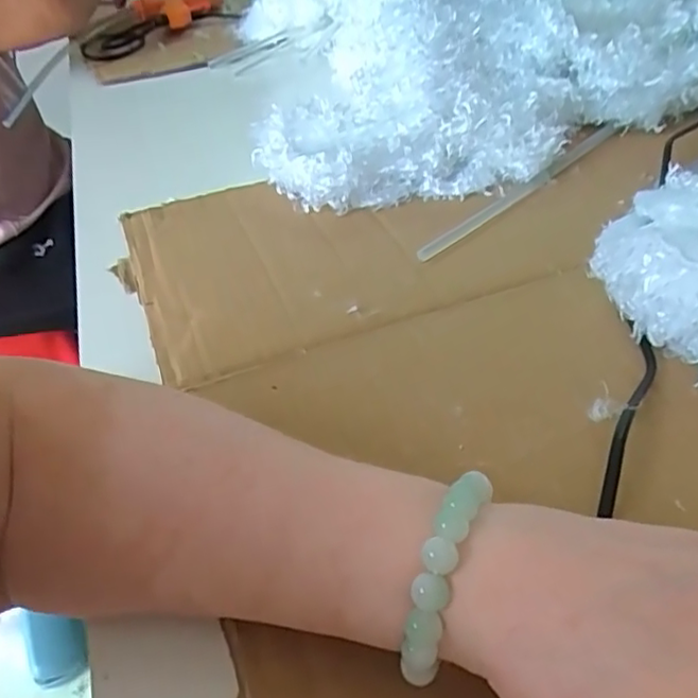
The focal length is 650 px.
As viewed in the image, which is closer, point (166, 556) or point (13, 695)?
point (166, 556)

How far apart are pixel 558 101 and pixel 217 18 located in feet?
1.757

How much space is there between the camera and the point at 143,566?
203mm

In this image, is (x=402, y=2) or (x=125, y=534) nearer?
(x=125, y=534)

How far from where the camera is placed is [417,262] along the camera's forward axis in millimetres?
394

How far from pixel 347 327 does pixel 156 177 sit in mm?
730

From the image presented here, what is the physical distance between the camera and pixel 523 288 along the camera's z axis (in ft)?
1.231

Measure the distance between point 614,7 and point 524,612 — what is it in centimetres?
50.3

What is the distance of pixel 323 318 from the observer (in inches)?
14.03

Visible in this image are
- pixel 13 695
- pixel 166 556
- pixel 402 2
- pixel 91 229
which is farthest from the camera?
pixel 91 229

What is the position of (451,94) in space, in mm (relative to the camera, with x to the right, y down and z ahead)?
(72, -179, 458)

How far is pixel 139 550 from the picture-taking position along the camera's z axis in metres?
0.201

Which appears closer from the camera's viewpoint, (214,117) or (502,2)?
(502,2)

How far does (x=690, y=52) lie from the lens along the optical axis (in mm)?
505

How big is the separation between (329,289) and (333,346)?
0.039 metres

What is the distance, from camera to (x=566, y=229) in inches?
16.46

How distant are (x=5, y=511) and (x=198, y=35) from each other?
73.8 cm

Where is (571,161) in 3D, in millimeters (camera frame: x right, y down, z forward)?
(162, -137, 474)

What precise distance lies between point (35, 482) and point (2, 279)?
735 millimetres

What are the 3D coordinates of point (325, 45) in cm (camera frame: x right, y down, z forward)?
(-2.5, -31.7, 67.8)

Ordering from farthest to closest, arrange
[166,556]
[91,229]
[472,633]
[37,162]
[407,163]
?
[91,229]
[37,162]
[407,163]
[166,556]
[472,633]

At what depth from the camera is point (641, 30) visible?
497 mm

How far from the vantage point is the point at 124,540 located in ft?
0.661
